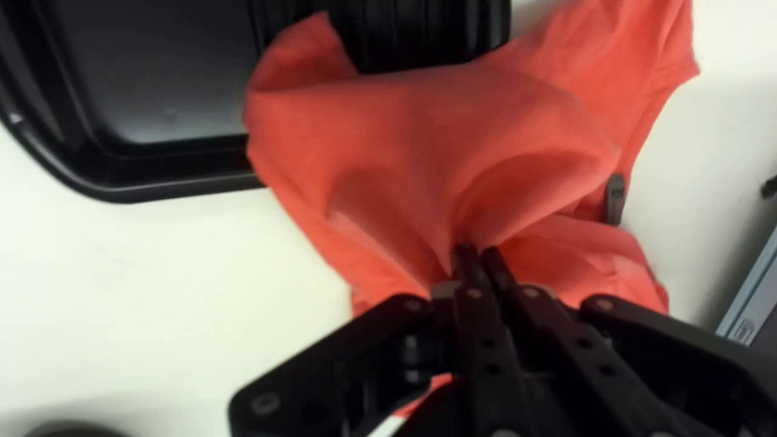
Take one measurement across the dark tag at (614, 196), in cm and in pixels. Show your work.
Actual size ≈ 4.1 cm
Endpoints: (612, 225), (617, 173)
Size in the image = √((617 - 612)² + (225 - 173)²) = 52 px
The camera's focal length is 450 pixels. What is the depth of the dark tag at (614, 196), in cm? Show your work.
Depth = focal length · actual size / size in the image = 450 · 4.1 / 52 = 35.5 cm
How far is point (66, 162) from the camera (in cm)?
23.8
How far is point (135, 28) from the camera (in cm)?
22.7
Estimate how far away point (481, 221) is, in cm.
16.6
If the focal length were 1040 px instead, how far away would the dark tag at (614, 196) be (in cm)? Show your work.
Depth = focal length · actual size / size in the image = 1040 · 4.1 / 52 = 82.0 cm
